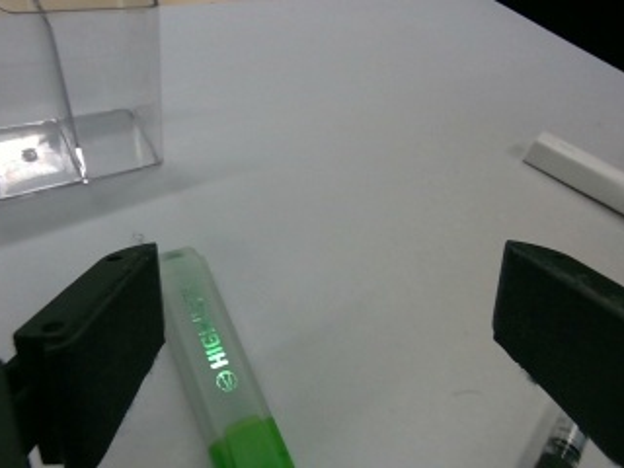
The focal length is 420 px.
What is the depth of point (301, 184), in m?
0.250
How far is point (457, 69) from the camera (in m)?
0.404
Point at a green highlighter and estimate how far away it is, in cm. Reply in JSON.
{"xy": [236, 424], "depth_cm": 14.3}
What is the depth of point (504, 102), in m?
0.375
